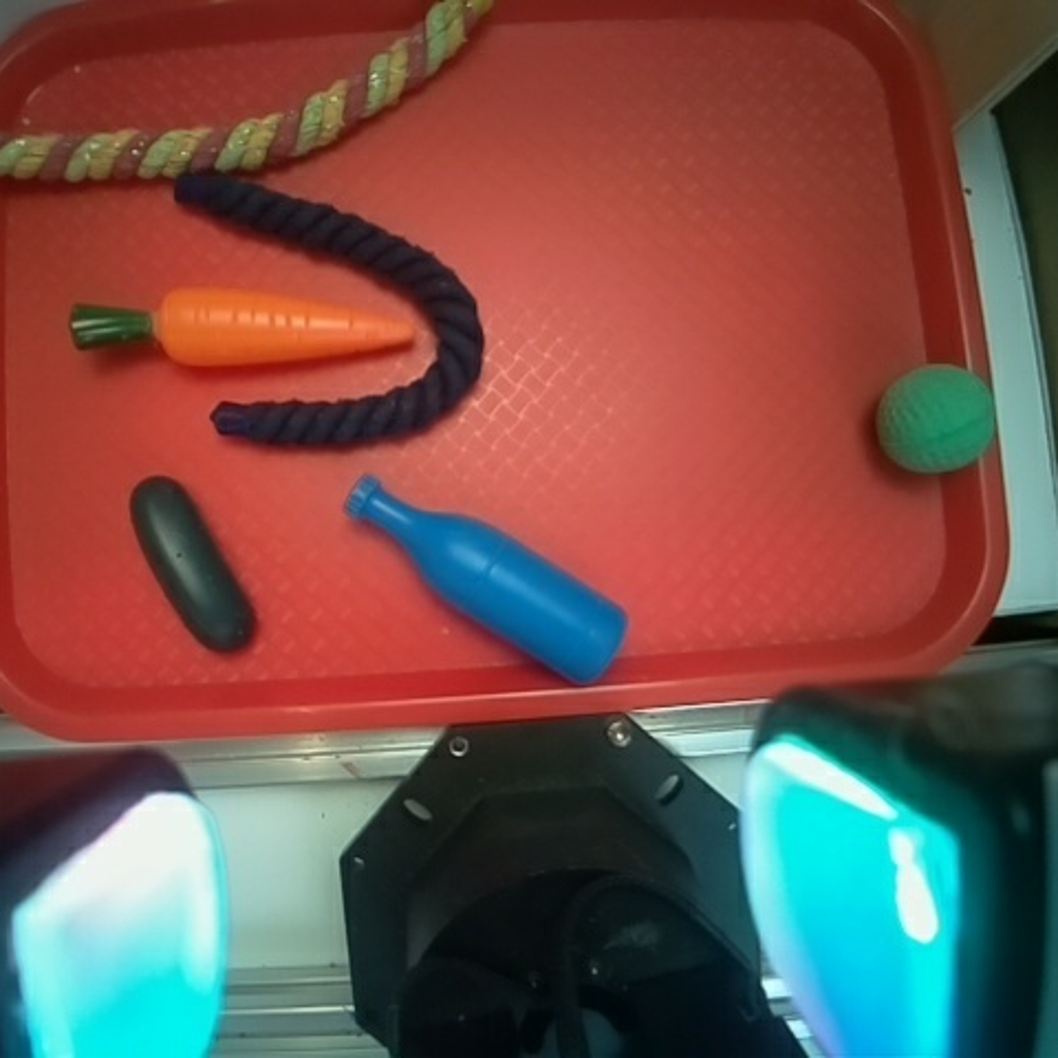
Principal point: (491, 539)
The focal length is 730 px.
### Locate the orange carrot in 3D relative to the camera. Output x, y, z in metres, where the axes are x right, y down, z forward.
-0.089, -0.077, 0.268

### The camera defines the axes x right, y down, z forward. What's the position of the plastic pickle relative to it in metres?
-0.111, 0.010, 0.267

### Determine the 3D coordinates of the green ball in the camera frame, defined as x right, y down, z forward, and express them in metres.
0.164, -0.045, 0.261

### Give me the signed offset of the blue bottle from the camera along each of the axes x right, y down, z forward, in metres.
-0.001, 0.015, 0.259

